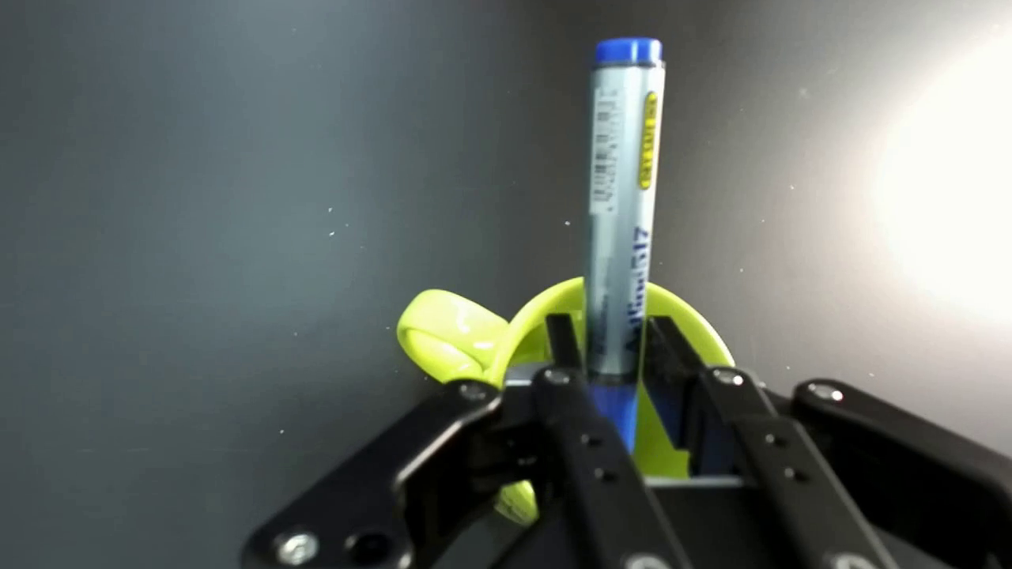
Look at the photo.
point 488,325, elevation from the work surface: 75 mm
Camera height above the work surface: 268 mm
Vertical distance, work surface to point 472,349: 76 mm
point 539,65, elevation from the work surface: 0 mm
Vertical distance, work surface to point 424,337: 70 mm
